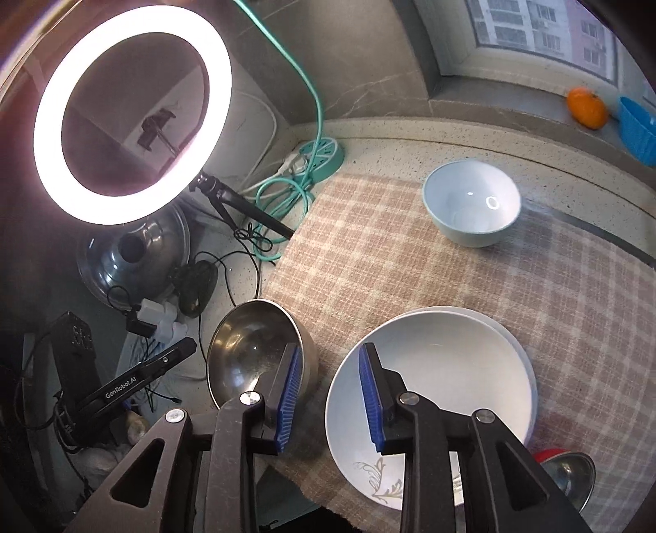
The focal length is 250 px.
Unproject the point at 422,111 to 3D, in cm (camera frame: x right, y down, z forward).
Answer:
(16.1, -30.1, 34.3)

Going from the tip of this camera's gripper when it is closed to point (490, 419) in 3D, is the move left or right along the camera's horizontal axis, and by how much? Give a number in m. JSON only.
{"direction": "right", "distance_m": 0.053}

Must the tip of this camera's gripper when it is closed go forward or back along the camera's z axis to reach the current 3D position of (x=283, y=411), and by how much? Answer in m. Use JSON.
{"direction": "back", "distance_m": 0.055}

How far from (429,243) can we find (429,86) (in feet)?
0.922

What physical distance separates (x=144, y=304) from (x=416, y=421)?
1.745ft

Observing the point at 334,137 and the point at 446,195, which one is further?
the point at 334,137

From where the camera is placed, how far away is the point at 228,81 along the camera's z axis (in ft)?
0.742

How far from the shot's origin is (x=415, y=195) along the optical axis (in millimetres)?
322

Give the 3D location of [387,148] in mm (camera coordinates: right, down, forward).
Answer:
(111, -261, 425)

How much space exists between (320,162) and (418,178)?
19.0cm

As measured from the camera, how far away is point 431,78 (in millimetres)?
300

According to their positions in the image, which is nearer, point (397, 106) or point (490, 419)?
point (490, 419)

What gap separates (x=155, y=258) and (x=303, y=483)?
0.560m

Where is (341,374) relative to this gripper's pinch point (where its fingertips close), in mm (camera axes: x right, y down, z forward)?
(10, 45, 91)

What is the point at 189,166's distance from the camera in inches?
10.61

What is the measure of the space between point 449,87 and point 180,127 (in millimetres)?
437

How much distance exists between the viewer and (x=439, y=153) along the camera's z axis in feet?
1.207

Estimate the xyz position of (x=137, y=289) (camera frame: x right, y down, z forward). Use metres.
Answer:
(-0.462, 0.010, 0.480)

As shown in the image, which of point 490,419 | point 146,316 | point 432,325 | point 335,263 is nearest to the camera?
point 490,419

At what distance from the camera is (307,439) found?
0.265m

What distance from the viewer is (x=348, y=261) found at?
329mm

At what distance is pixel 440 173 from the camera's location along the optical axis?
0.253 m

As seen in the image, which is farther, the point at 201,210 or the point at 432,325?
the point at 201,210

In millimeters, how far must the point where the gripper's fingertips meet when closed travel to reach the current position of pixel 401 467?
158

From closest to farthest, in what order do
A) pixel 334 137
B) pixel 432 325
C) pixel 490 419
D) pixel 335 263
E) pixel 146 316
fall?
pixel 490 419
pixel 432 325
pixel 335 263
pixel 146 316
pixel 334 137

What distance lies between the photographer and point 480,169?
0.770ft

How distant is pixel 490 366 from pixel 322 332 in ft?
0.651
